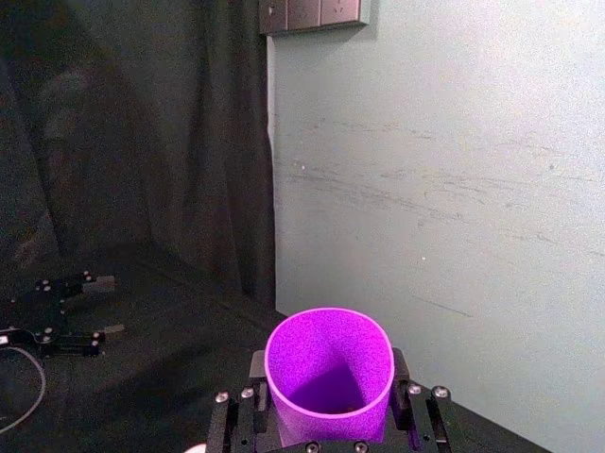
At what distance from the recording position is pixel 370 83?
730 mm

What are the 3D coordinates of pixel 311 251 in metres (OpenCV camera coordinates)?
(0.024, 0.061, 0.935)

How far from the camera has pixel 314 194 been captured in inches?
34.87

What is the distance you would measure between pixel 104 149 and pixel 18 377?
1.638 feet

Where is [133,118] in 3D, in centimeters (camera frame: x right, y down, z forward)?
(-36.8, -23.9, 81.1)

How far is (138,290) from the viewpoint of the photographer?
2.195 ft

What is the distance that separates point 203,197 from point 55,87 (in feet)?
1.221

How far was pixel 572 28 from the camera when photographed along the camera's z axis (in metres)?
0.514

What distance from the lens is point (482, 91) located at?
0.603 m

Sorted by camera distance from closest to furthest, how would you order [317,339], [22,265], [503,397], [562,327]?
[317,339] < [562,327] < [503,397] < [22,265]

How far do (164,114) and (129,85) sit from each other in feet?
0.288

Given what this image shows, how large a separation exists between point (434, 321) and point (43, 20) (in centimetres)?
94.8

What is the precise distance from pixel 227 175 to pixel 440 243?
1.728 feet

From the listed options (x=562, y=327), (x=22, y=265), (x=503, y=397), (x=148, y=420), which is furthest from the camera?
(x=22, y=265)

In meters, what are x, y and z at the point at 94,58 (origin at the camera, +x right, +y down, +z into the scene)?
(-0.419, -0.340, 0.743)

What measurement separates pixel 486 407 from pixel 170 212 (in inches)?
31.70

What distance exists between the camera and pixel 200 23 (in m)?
0.821

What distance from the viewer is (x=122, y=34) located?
755 millimetres

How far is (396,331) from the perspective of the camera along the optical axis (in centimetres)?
82.3

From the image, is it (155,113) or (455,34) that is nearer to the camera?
(455,34)

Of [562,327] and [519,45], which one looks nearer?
[519,45]

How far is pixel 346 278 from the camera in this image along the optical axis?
0.881 meters
